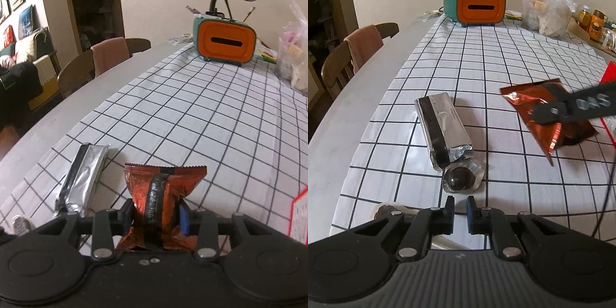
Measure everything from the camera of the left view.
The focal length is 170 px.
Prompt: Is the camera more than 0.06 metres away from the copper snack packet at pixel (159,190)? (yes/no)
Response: yes

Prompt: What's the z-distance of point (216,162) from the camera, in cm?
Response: 24.9 centimetres

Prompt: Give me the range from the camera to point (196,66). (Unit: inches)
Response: 18.3 inches

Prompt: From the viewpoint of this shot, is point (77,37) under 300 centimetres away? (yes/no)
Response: yes

